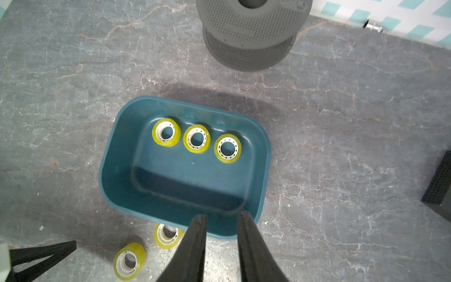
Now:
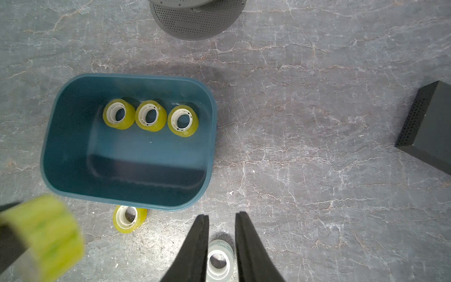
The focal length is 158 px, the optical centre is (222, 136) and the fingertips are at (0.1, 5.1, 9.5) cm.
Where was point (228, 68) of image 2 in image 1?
[272, 104]
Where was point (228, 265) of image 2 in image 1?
out of view
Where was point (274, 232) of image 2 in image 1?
[303, 265]
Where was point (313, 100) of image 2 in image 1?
[350, 146]
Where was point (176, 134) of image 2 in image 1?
[220, 160]
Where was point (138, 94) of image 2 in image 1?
[187, 117]
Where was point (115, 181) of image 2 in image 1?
[157, 196]
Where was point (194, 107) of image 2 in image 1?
[240, 136]
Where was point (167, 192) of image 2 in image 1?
[208, 215]
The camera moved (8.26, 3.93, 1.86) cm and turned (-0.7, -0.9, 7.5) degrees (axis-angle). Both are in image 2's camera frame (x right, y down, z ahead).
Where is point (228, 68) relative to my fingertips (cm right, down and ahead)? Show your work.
Match in image 1: (272, 104)
Lens distortion: small
Corrected for the turn = (272, 104) rotated by (0.7, 0.9, -7.5) degrees = (270, 95)
Shift in x = 270 - 228 = 42 px
Pixels from centre = 270 - 222 = 48 px
Depth = (focal length * move right - pixels from centre * move ahead) / shift = (158 * 8.26 - 48 * 1.86) / 42 = (1305.08 - 89.28) / 42 = 1215.8 / 42 = 28.9 cm
Right of the camera ~ 1.1 cm
Down from the camera ~ -11.6 cm
From the fingertips = (right, down, depth) - fingertips = (1.1, -11.6, 28.9) - (0.1, 5.1, 9.5) = (1.0, -16.7, 19.4) cm
Would closing now pinch that exact spot? no
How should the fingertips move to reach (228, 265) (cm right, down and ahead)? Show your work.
Match in image 1: out of view, so can't triangulate
Depth ~ 22.0 cm
Right of the camera ~ 0.9 cm
Down from the camera ~ 16.7 cm
From the fingertips = (right, down, depth) - fingertips = (0.9, 16.7, 22.0) - (0.1, 5.1, 9.5) = (0.8, 11.6, 12.5) cm
Would closing now pinch that exact spot? no
